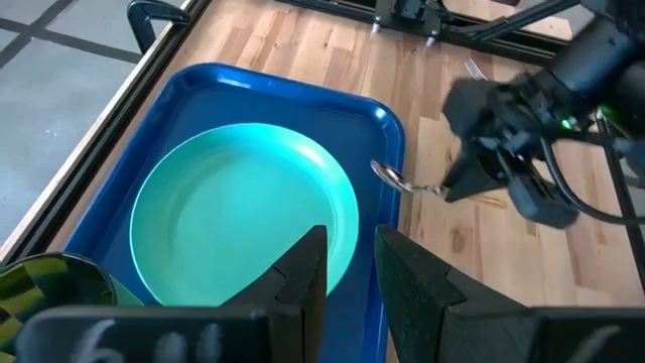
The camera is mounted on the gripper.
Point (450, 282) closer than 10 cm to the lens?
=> Yes
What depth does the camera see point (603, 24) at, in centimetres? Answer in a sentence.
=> Point (603, 24) sits 23.5 cm from the camera.
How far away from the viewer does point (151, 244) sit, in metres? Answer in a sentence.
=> Seen from the camera, point (151, 244) lies at a depth of 0.355 m.
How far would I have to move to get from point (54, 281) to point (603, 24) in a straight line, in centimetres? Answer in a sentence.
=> Going straight from point (54, 281) to point (603, 24) covers 43.7 cm.
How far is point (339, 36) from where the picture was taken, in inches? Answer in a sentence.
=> The distance between the lens and point (339, 36) is 23.8 in.
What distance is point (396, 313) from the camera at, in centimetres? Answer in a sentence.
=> From where the picture was taken, point (396, 313) is about 8.2 cm away.
